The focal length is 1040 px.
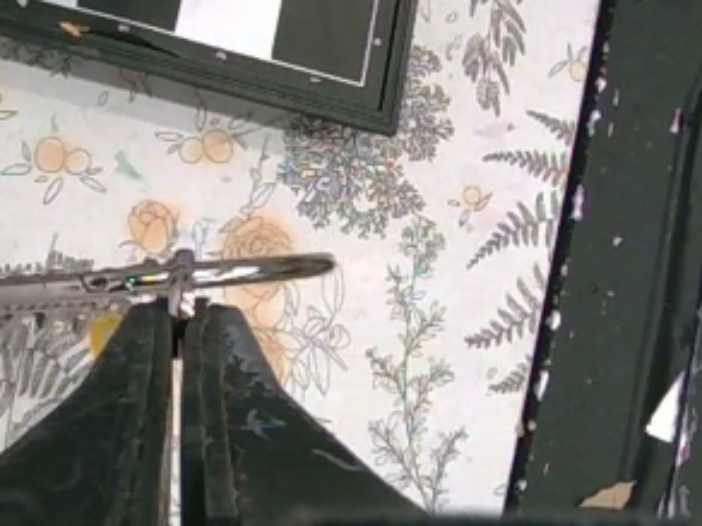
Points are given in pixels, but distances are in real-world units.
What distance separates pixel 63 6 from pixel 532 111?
19.1 cm

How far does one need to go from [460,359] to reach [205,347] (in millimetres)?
289

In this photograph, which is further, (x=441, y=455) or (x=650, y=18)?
(x=650, y=18)

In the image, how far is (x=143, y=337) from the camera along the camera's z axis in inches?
4.79

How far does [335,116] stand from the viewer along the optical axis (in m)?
0.371

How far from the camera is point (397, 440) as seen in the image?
387 millimetres

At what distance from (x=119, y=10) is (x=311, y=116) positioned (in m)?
0.078

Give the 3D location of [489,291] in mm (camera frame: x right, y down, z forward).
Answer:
(51, 10, 407)

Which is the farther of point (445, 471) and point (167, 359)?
point (445, 471)

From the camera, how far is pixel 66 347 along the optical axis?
0.348 meters

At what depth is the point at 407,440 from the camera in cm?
38.9

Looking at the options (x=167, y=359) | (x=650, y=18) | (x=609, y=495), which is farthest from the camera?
(x=650, y=18)

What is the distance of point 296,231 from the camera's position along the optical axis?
0.383 metres

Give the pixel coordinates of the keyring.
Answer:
(27, 296)

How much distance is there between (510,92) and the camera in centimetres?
42.1

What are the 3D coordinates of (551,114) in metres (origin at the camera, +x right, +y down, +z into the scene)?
(0.079, -0.060, 0.426)

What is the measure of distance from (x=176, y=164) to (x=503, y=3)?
15.3 centimetres

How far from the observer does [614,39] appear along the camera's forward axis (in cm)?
44.0
